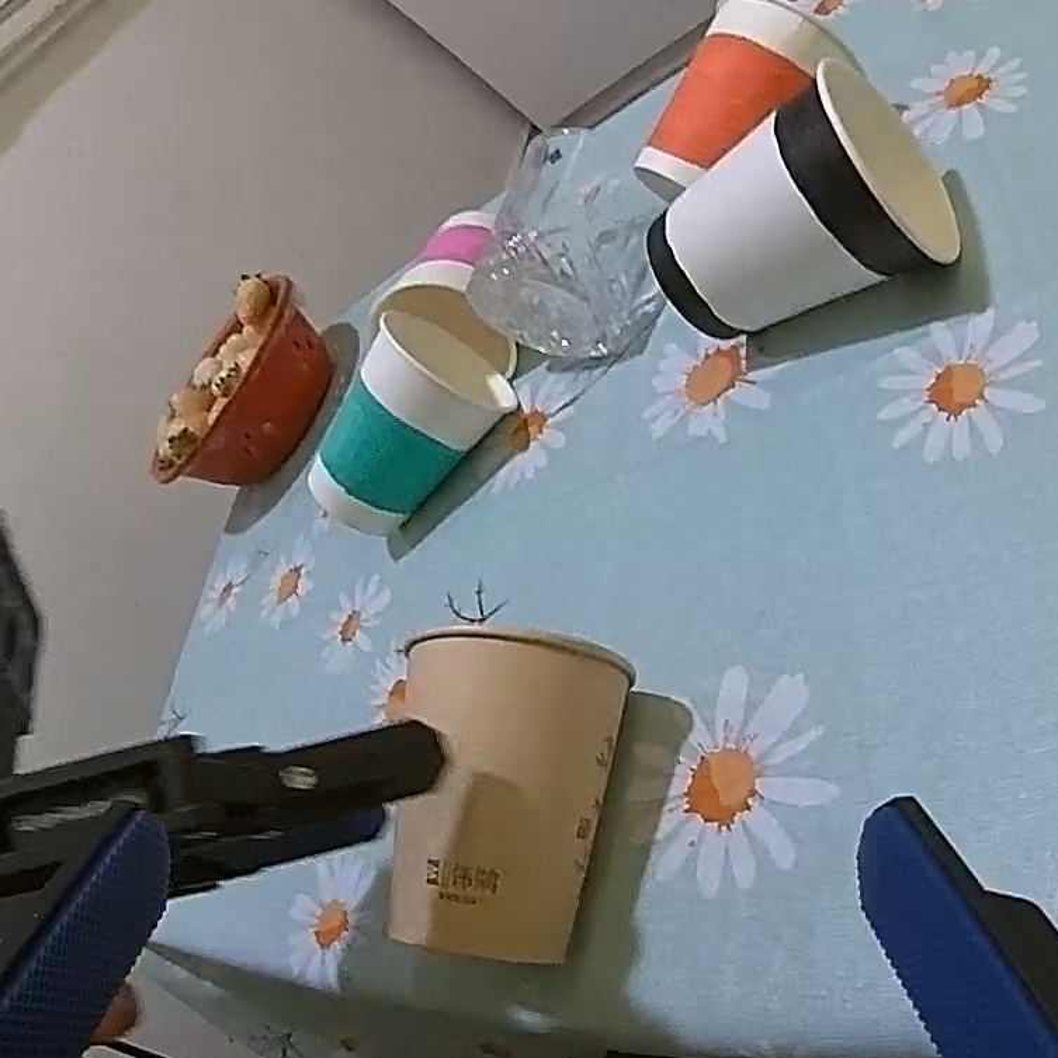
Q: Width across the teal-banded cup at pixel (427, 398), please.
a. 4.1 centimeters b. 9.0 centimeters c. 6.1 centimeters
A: c
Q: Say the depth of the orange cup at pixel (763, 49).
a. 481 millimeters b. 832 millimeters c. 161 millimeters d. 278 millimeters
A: d
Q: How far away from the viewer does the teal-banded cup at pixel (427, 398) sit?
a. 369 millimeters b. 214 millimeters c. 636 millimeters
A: a
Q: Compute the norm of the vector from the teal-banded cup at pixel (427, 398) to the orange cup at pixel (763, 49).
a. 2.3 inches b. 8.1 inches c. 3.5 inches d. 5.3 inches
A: b
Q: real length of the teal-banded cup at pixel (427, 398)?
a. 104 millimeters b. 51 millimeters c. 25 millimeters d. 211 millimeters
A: a
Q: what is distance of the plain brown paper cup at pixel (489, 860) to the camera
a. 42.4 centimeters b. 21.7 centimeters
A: b
